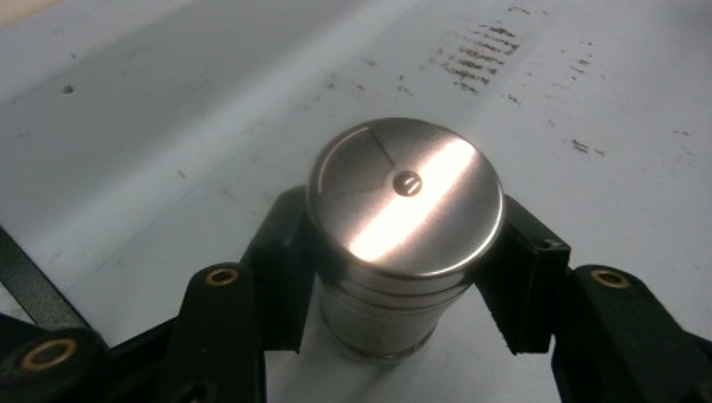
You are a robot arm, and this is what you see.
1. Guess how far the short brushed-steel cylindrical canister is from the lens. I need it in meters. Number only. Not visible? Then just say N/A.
0.06
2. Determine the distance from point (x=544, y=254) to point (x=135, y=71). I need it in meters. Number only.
0.24
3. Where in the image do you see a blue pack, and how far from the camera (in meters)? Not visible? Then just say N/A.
N/A
